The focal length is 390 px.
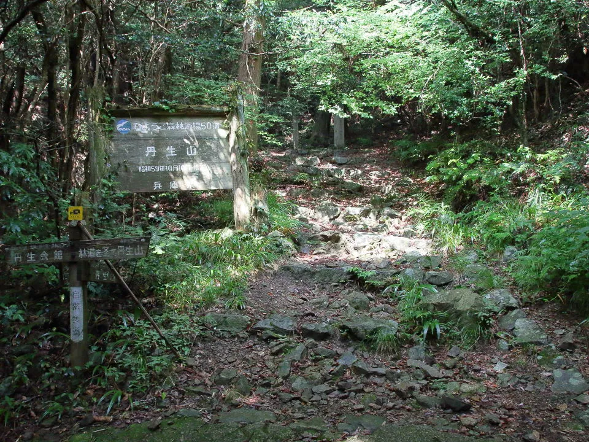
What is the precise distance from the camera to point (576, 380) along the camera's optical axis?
392cm

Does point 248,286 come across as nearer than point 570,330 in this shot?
No

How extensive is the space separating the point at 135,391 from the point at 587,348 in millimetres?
4812

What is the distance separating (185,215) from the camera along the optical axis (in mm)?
8195

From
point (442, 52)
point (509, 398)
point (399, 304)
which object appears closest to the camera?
point (509, 398)

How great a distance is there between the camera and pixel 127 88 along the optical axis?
35.7 ft

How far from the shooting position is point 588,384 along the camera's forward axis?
384cm

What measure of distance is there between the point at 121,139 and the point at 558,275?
21.7 ft

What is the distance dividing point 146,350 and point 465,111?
799 centimetres

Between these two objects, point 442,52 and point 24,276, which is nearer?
point 24,276

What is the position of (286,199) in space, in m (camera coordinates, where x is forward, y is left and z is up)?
(10.21, 0.22, 0.57)

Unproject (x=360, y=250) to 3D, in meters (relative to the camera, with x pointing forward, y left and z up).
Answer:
(7.54, -1.26, -0.56)

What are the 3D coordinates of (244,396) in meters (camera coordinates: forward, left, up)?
(4.02, 0.51, -1.79)

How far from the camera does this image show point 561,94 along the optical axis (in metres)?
9.54

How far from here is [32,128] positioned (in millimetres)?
5742

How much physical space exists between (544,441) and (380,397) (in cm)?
140

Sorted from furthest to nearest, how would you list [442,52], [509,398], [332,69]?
[332,69] > [442,52] > [509,398]

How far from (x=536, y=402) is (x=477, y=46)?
25.9ft

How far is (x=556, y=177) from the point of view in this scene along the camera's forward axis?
23.0 ft

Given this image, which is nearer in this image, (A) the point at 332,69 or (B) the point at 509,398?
(B) the point at 509,398

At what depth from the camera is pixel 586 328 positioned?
4531mm

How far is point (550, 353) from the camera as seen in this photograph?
4.36 m

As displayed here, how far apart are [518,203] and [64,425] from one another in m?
7.74
